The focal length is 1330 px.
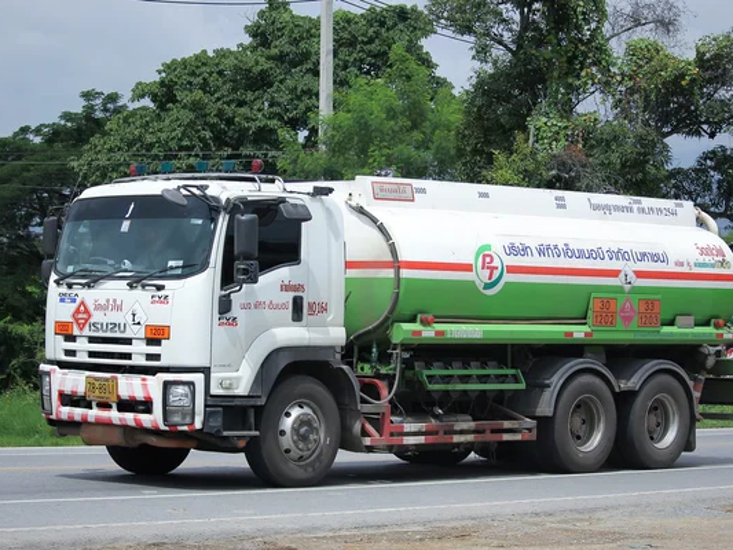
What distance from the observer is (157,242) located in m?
12.4

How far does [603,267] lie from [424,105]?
1763 cm

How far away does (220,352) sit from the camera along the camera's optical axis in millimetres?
12083

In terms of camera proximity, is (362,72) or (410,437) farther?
(362,72)

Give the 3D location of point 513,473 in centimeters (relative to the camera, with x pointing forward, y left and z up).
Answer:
(1560, -173, -234)

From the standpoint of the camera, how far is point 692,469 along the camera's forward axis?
16.6 m

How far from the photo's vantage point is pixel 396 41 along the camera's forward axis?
45.7 meters

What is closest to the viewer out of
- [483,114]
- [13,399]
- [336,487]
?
[336,487]

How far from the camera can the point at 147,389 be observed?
12.0 m

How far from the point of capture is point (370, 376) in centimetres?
1386

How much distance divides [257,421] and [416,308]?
224 centimetres

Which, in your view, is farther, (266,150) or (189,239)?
(266,150)

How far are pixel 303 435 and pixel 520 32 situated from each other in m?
20.8

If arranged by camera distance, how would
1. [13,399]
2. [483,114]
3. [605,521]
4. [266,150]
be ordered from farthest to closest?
[266,150], [483,114], [13,399], [605,521]

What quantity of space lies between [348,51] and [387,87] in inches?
566

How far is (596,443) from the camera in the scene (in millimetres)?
15717

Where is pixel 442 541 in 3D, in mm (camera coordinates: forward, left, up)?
(9600, -548, -1927)

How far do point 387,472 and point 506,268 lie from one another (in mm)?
2860

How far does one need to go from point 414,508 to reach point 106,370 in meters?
3.17

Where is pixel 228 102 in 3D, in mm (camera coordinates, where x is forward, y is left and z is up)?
(44736, 4638, 5821)

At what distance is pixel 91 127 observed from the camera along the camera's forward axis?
5301cm

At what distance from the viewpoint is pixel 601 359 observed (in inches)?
629

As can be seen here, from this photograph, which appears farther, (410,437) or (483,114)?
(483,114)
